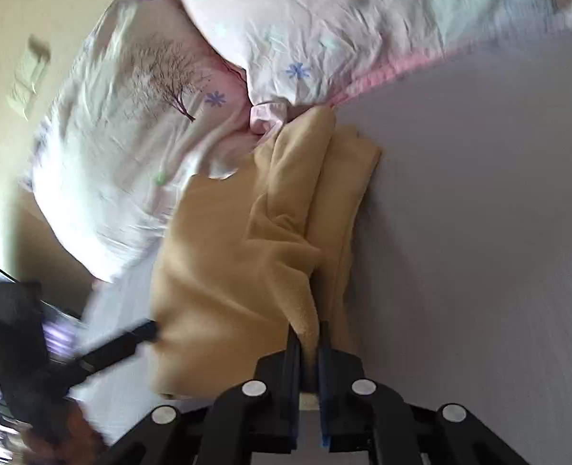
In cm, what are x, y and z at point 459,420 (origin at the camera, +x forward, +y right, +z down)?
(5.4, 4.5, 4.8)

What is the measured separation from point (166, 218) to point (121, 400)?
0.877 ft

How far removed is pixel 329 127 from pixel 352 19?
120 mm

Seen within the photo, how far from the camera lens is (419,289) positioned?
0.439 feet

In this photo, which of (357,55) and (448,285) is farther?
(357,55)

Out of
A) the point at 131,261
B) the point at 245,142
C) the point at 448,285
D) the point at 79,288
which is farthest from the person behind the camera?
the point at 79,288

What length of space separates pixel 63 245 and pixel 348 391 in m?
0.682

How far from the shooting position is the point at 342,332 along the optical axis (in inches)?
5.72

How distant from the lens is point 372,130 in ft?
0.795

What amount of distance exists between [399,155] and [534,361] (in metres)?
0.165

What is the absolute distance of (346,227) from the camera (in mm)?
176

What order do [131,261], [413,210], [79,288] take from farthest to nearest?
[79,288] → [131,261] → [413,210]

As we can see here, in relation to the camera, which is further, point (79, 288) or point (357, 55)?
point (79, 288)

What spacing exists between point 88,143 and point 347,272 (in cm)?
40.4

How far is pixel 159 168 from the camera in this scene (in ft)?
1.205

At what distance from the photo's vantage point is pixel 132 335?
0.667ft

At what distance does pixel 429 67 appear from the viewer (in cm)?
24.9

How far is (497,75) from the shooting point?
0.177m

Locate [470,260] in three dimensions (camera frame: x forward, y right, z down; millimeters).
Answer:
(123, 91, 12)

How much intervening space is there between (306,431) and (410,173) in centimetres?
17.2

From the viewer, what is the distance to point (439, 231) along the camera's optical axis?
5.72 inches

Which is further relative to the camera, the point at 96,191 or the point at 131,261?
the point at 131,261

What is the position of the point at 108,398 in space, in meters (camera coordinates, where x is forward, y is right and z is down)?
(0.306, -0.256, 0.222)
